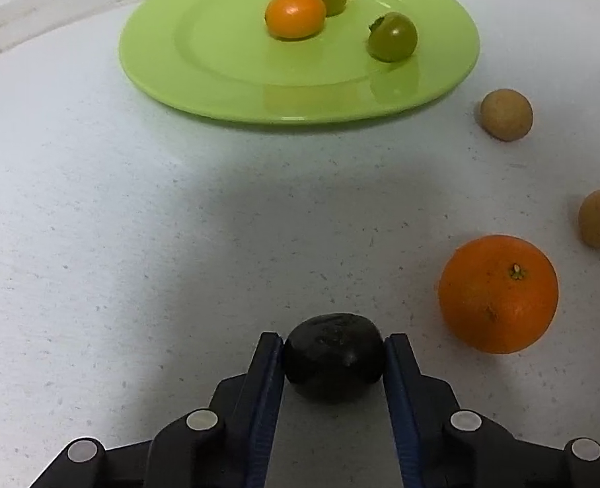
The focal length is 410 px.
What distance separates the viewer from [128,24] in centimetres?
21.2

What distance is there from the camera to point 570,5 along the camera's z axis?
300 mm

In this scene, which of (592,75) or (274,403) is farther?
(592,75)

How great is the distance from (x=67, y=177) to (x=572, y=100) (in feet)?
0.974

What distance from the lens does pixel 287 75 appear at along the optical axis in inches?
7.83

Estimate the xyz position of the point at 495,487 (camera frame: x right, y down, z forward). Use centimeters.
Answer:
(3.2, 4.2, 5.4)

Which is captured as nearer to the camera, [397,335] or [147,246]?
[397,335]

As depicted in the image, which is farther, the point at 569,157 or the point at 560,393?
the point at 569,157

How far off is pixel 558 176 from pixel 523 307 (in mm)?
104

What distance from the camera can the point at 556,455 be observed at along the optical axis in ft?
0.201

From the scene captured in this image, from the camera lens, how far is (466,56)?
0.192 m

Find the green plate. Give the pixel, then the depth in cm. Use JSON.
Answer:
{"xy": [219, 90], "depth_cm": 18.1}

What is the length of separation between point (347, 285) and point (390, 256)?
2.1cm

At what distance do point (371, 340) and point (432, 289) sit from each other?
48mm

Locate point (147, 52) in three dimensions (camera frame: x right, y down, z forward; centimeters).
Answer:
(-8.7, -10.6, 19.8)

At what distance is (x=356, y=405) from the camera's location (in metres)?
0.122

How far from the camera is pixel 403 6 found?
235 mm

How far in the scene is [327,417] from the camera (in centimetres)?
12.0

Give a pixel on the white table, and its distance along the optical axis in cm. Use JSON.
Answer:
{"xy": [107, 270], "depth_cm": 14.8}
